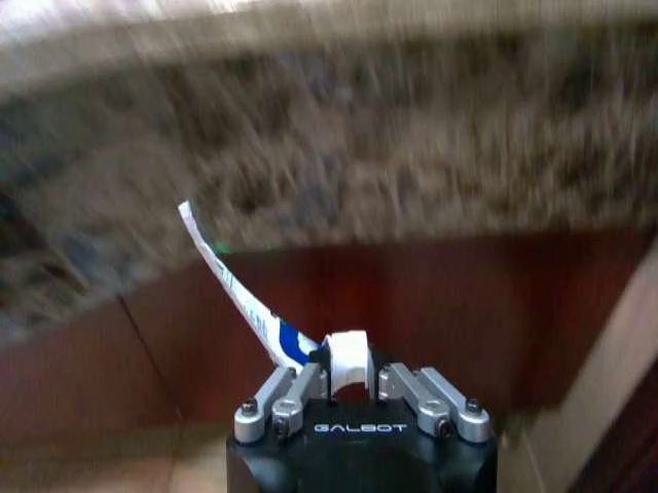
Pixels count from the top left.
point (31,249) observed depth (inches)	12.1
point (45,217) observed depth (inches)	11.8
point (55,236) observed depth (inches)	12.3
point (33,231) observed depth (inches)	11.8
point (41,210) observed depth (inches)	11.6
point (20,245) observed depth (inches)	11.9
